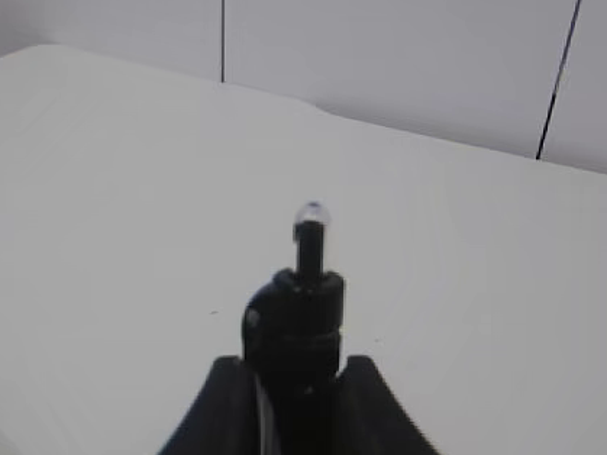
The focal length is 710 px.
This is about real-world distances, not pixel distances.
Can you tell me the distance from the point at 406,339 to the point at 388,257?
10.8 cm

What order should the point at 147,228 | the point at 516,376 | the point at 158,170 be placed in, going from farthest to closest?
the point at 158,170, the point at 147,228, the point at 516,376

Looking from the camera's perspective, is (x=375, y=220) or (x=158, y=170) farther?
(x=158, y=170)

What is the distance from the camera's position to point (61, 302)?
518mm

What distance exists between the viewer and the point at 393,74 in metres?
0.84

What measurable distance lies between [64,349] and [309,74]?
52.3cm

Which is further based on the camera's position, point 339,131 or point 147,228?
point 339,131

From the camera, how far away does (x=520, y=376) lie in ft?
1.57

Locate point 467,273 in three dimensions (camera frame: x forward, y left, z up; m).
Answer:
(0.586, -0.134, -0.037)

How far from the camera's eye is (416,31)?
808 millimetres

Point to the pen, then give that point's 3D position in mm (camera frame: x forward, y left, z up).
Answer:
[300,328], at (107, 0, -15)

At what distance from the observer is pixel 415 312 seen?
534 mm

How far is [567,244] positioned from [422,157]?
0.655 ft

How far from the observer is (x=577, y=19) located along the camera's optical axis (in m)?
0.74

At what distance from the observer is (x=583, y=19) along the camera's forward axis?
736 mm

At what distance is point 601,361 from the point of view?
49.9 centimetres

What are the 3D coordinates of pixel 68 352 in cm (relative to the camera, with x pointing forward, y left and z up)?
(47.2, 15.6, -8.3)

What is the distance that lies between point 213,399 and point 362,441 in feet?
0.07
